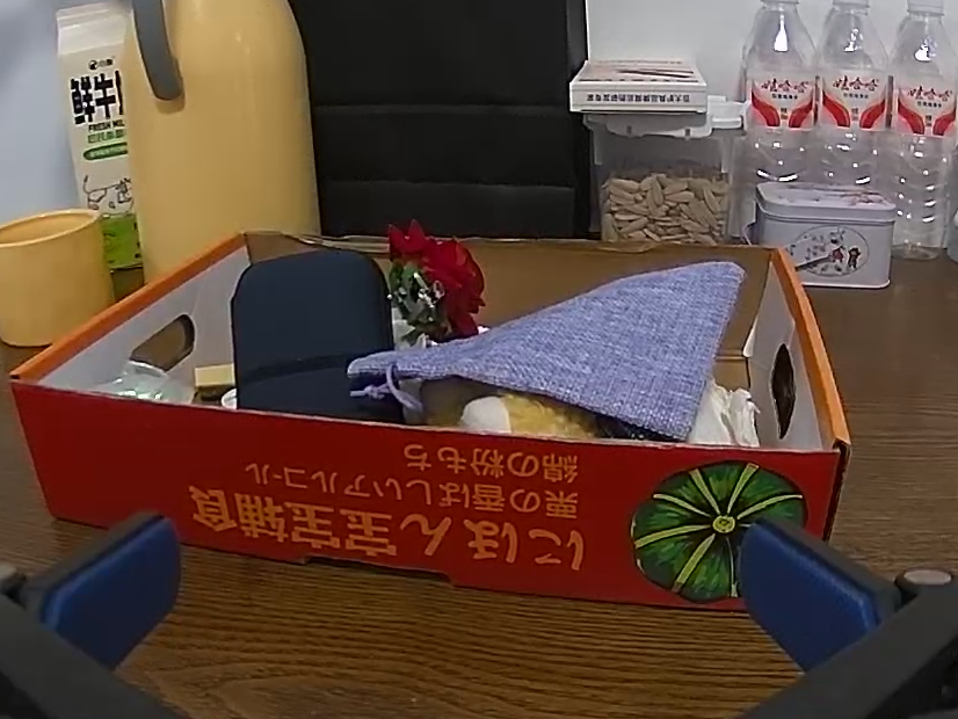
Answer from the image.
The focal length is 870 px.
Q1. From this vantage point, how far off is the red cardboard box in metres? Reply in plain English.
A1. Looks like 0.277 m.

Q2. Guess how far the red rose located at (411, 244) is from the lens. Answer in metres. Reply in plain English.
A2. About 0.375 m.

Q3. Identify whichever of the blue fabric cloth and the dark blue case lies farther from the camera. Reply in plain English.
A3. The dark blue case, it's more distant.

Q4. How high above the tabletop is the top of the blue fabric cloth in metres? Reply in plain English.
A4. Its top is 0.096 m up.

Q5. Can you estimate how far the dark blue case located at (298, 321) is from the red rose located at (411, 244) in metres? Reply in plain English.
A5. I get 0.059 m.

